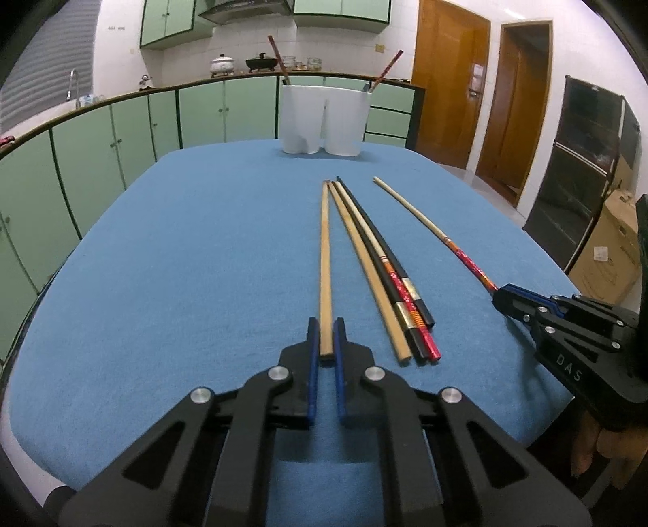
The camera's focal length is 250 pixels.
Prompt: Give the depth of the spot at pixel (x=502, y=260) relative to the camera.
Response: 208 millimetres.

Prompt: Please identify which of the red-patterned chopstick seen at (x=438, y=233) and the plain wooden chopstick seen at (x=325, y=251) is nearest the camera.
Response: The plain wooden chopstick.

Prompt: please estimate depth for the spot at pixel (x=445, y=374)
Response: 116 millimetres.

Prompt: Distance, the red-patterned chopstick seen at (x=438, y=233) to the blue table seen at (x=182, y=264)?
Response: 228 millimetres.

Prompt: Estimate the distance between the camera and the blue table seen at (x=182, y=264).
Response: 169 millimetres.

Prompt: If I'm looking through this camera, how far away is the spot at pixel (x=163, y=400)?
Response: 91 millimetres.

Prompt: What distance is the spot at pixel (x=193, y=329) from the camera at?
Response: 127 millimetres.

Prompt: With the spot at pixel (x=222, y=150) as zero, what's the depth of the spot at pixel (x=514, y=172)?
Response: 1920 millimetres.

